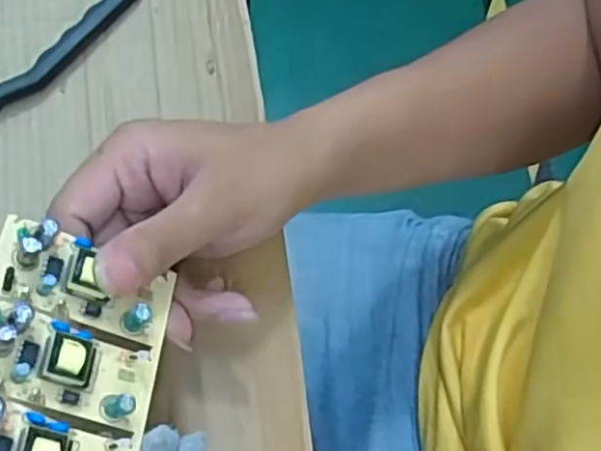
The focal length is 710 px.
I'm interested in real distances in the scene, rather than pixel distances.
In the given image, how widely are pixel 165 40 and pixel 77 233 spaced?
169mm

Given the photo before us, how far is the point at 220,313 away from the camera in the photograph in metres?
0.305

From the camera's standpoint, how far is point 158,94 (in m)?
0.412

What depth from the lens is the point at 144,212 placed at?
12.09 inches

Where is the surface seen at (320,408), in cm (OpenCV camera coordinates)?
(1.4, 13.9, 53.7)

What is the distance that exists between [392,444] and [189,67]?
0.941 ft

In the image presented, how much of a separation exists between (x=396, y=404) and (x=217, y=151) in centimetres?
28.5

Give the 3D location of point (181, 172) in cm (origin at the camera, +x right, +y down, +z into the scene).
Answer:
(-5.0, -2.2, 29.6)

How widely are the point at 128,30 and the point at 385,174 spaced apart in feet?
0.529

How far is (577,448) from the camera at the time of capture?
35.7 cm

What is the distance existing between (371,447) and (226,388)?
0.665ft

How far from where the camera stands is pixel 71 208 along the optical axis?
28.2cm

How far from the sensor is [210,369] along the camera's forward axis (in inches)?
13.07

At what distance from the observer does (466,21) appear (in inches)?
59.72

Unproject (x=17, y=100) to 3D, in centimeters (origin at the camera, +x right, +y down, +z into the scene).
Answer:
(-15.0, -6.6, 37.0)

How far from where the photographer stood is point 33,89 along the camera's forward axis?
0.374 m

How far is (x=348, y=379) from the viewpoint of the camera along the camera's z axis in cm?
53.8
